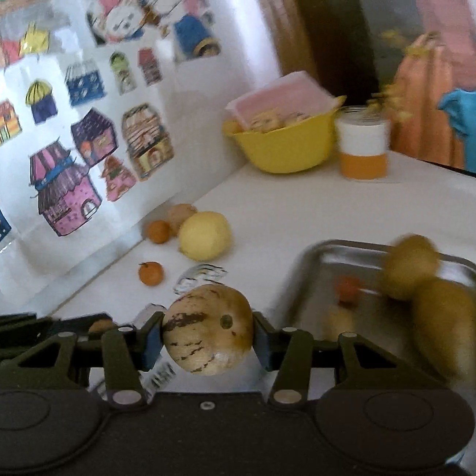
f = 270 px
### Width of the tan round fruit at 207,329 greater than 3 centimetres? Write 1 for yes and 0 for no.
1

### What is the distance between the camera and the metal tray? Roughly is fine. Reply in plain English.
I'd estimate 19 centimetres.

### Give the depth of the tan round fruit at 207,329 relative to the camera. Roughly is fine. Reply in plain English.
The tan round fruit at 207,329 sits about 11 centimetres away.

